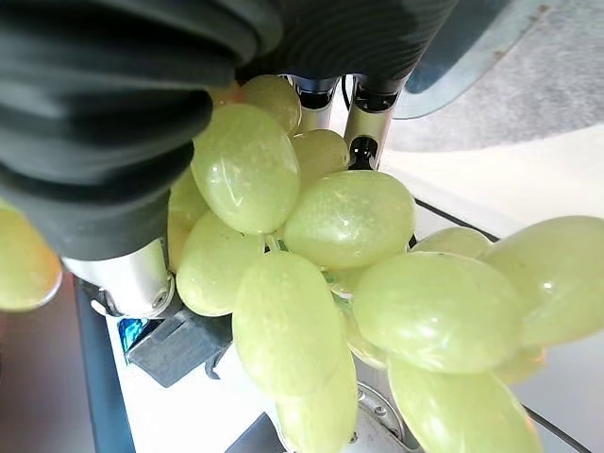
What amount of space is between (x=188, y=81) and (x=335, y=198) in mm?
51

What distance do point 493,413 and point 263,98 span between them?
4.44 inches

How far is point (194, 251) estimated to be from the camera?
0.091 metres

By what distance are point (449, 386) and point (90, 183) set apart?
0.085m

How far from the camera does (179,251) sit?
96mm

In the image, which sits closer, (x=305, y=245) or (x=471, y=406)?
(x=471, y=406)

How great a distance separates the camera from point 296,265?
3.31 inches

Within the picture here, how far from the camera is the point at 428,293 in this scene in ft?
0.234

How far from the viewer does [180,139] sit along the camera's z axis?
2.27 inches

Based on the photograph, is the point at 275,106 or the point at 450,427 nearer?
the point at 450,427

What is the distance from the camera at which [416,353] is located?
70 mm

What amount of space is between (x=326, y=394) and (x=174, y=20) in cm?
8.4

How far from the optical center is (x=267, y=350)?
0.244ft

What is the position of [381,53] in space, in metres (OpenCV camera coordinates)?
(0.027, -0.055, 0.086)

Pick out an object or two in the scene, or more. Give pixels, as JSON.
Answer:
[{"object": "grapes", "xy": [348, 221]}]

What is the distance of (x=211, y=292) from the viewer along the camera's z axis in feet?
0.305

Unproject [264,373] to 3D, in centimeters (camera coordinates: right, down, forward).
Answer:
(-0.6, 3.2, 7.4)
